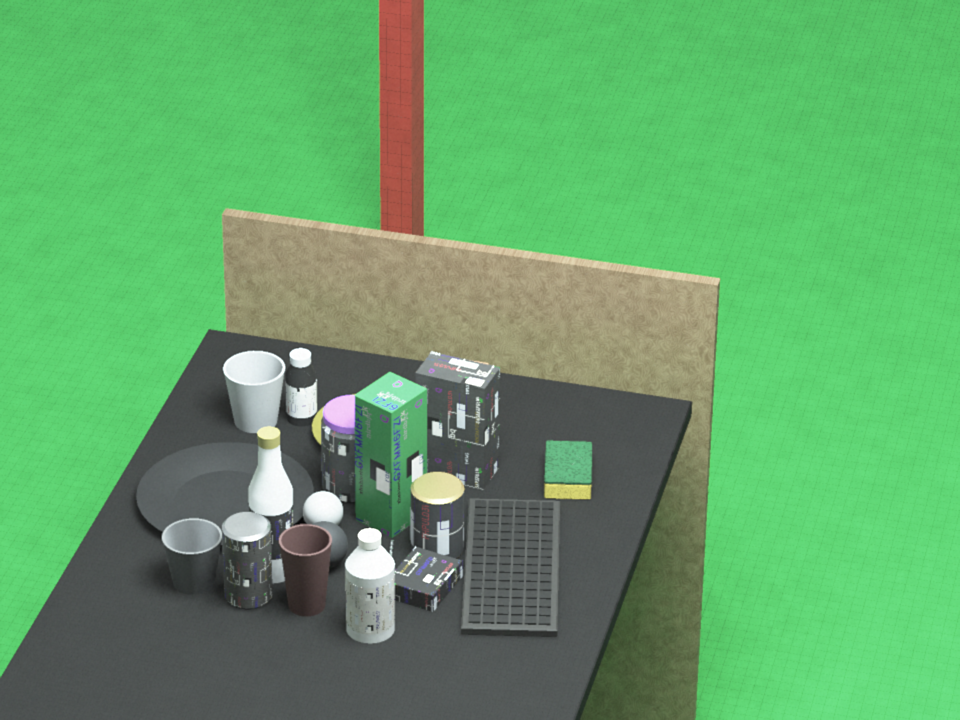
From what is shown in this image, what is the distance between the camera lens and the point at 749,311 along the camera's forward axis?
272.60 inches

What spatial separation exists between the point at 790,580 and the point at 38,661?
6.316 ft

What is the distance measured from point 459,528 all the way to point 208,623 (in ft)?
1.232

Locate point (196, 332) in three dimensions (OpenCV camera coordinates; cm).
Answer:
(-56.0, -5.4, 684.0)

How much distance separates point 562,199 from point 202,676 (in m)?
2.837

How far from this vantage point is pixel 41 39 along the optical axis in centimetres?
785.8

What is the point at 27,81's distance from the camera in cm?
769.2

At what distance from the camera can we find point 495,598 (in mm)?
4731

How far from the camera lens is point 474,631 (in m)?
4.680

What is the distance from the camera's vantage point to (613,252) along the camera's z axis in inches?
279.84

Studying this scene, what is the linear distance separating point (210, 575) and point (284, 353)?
1.984ft

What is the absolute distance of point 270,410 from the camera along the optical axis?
16.619 ft

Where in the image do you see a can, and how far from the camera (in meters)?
(438, 514), 4.768 meters

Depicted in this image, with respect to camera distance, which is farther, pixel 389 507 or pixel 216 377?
pixel 216 377

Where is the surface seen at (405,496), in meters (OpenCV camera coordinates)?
(-0.104, 0.191, 4.857)

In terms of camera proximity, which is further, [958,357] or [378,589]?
[958,357]

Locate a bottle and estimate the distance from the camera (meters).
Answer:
(301, 389), 5.063 meters

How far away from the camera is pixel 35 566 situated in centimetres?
619.1

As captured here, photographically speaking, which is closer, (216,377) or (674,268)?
(216,377)
